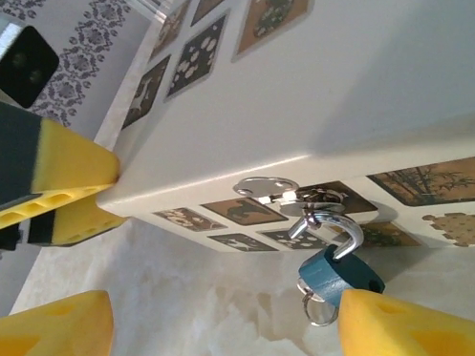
Suppose a robot must pull the cream box at (377, 77), not push it, so it ends up further off-centre in the image. Which side of the cream box at (377, 77) should the gripper hold, right or left? Right.
Would someone who claims the padlock at (336, 275) lies left of the image centre be mistaken? Yes.
